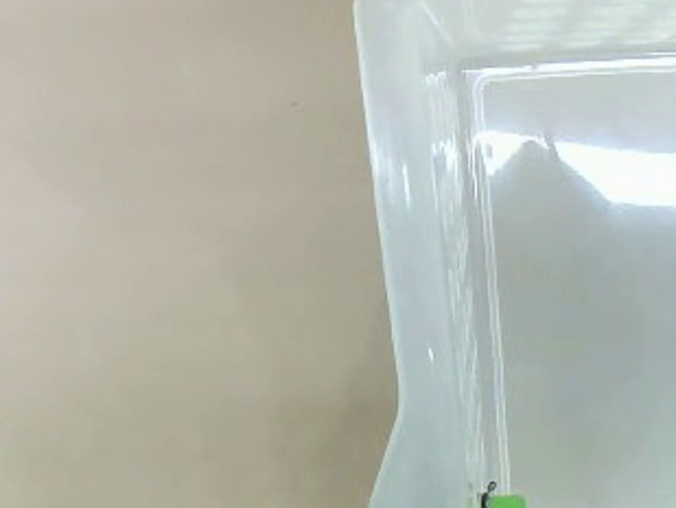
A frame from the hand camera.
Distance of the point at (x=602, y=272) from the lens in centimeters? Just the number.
17.3
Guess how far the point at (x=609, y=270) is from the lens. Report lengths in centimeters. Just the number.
17.3
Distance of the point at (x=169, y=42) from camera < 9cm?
nope
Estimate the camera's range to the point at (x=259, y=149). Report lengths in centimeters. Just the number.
19.1
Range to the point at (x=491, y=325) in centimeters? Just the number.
18.0
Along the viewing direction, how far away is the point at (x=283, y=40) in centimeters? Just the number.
18.4
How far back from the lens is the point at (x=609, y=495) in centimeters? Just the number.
18.5
